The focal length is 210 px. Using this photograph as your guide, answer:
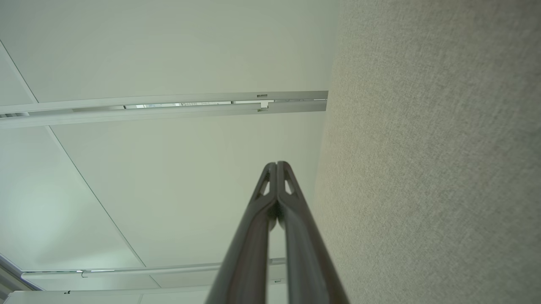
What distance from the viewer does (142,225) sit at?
1048mm

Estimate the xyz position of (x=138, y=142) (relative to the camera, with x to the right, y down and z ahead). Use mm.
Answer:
(-502, -39, 787)

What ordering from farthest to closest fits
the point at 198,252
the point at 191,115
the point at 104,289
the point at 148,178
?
the point at 104,289 > the point at 198,252 > the point at 148,178 > the point at 191,115

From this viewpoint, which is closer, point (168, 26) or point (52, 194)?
point (168, 26)

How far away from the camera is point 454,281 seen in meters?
0.137

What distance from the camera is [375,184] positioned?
22.6cm

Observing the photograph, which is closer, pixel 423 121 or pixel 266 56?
pixel 423 121

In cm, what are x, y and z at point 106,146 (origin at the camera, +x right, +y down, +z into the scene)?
(-63.4, -2.5, 78.9)

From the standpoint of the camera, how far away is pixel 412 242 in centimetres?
17.3

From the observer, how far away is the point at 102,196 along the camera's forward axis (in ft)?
3.034

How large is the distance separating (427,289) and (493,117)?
13.8 cm

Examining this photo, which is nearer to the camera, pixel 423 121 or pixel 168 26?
pixel 423 121

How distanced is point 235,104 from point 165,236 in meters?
0.843

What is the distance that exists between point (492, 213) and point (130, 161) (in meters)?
0.998

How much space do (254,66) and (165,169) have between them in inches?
21.63

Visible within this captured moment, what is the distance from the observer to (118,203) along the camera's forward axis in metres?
0.956

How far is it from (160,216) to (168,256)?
0.355 metres

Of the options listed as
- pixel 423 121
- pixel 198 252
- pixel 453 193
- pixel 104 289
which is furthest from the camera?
pixel 104 289

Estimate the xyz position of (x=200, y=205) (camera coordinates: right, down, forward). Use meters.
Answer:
(-0.329, 0.253, 0.986)

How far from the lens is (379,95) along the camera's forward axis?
212 mm

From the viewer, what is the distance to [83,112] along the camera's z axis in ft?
2.336

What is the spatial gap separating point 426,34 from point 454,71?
4.0 centimetres

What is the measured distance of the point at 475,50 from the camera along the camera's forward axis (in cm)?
11.5
